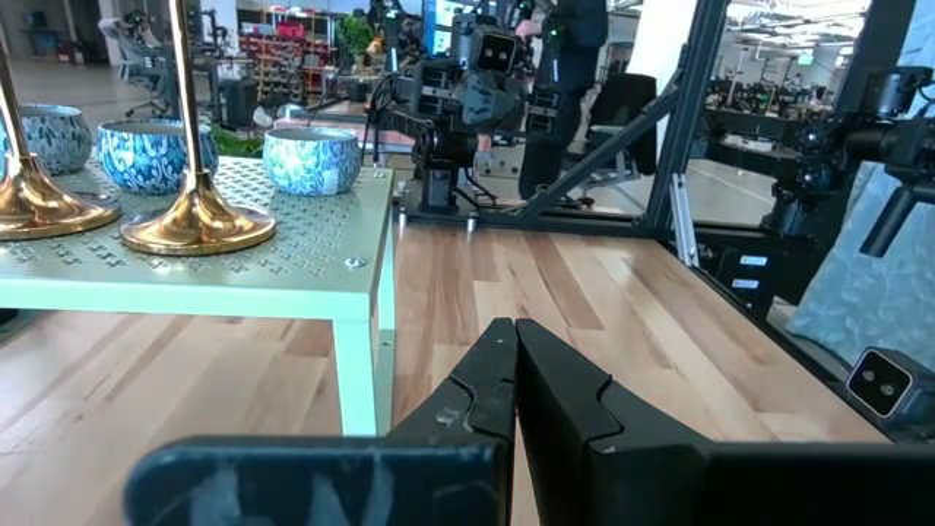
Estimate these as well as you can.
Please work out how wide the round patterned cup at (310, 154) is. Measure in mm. 58 millimetres
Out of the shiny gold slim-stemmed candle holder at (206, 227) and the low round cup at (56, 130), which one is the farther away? the low round cup
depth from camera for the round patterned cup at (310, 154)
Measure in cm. 28.6 centimetres
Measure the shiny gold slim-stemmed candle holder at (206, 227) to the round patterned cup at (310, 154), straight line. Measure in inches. 3.8 inches
